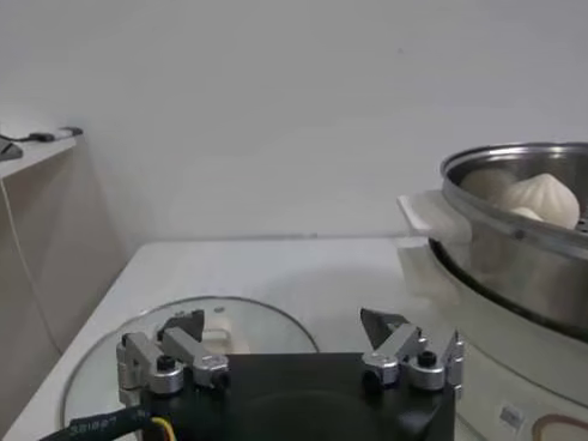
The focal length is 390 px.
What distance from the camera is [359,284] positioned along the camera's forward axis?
1.985ft

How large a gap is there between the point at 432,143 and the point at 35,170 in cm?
71.5

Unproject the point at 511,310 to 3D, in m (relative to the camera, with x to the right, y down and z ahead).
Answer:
(0.157, 0.065, 0.295)

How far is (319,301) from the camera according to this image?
1.856ft

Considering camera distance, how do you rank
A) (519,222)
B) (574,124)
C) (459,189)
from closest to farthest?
(519,222)
(459,189)
(574,124)

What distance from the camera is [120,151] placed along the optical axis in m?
0.682

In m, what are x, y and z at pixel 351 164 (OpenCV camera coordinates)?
(0.099, -0.098, 0.704)

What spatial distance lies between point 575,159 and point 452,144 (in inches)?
9.44

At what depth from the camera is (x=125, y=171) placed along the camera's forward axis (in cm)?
69.7

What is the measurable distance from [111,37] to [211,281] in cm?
42.3

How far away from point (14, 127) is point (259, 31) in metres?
0.464

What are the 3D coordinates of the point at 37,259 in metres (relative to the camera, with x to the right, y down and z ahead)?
(-0.523, 0.079, 0.757)

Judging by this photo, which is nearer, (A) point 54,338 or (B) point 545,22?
(B) point 545,22

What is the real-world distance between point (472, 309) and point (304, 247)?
407 millimetres

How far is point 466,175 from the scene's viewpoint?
0.443 metres

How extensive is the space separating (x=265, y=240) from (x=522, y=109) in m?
0.488

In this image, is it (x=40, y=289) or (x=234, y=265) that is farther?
(x=40, y=289)

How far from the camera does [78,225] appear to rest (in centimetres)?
73.3

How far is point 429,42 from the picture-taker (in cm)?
63.0

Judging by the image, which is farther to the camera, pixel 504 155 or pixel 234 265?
pixel 234 265

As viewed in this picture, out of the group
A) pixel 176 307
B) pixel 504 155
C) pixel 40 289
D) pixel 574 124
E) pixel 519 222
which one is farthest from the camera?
pixel 40 289

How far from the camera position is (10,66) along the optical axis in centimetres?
62.4

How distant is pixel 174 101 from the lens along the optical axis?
2.144ft
